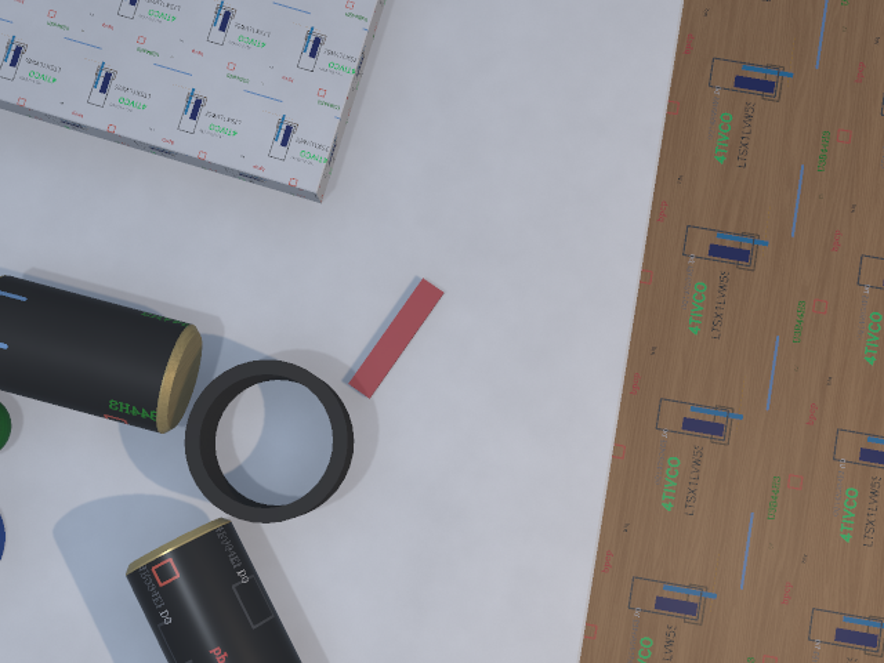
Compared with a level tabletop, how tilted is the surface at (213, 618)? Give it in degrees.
12 degrees
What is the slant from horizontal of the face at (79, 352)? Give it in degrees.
1 degree
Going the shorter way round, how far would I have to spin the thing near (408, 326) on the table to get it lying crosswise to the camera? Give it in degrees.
55 degrees
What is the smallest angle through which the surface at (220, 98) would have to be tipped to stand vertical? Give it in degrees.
90 degrees
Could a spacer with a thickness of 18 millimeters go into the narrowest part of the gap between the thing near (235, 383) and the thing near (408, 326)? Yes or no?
No
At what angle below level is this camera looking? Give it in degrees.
84 degrees
